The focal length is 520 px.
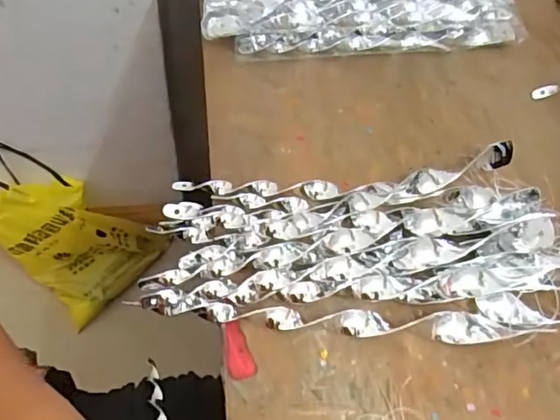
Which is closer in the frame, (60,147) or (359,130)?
(359,130)

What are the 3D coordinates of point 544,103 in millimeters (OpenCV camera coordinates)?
(265, -108, 523)

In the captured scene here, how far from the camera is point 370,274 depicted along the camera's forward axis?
37.3 cm

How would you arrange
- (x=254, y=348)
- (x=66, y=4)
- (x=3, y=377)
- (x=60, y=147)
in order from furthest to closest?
(x=60, y=147) > (x=66, y=4) > (x=254, y=348) > (x=3, y=377)

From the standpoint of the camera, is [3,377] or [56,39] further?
[56,39]

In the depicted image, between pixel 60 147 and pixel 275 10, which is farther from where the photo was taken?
pixel 60 147

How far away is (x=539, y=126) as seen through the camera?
50.4 cm

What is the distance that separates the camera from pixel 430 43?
54.3 centimetres

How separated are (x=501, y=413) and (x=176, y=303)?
22.3 cm

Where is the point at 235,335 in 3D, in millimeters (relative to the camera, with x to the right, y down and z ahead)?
(-31, 83, 363)

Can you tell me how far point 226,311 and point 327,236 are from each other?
0.285ft

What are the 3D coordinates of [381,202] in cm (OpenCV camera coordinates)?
(7.9, -0.7, 41.4)

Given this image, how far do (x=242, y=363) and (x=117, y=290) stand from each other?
78.1cm

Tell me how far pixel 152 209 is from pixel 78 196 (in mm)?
164

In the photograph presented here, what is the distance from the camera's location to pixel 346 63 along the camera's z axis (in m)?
0.522

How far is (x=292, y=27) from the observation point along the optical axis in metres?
0.507

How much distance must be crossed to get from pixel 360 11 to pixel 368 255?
265 millimetres

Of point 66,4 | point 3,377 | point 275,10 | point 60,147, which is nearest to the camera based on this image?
point 3,377

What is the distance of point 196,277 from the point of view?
362mm

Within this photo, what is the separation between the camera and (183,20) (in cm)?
87.2

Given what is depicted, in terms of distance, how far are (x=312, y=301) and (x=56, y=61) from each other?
601 millimetres

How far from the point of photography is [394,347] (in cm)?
37.5

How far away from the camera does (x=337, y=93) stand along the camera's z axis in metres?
0.500
